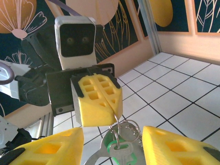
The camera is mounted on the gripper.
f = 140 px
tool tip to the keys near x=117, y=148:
5.0 centimeters
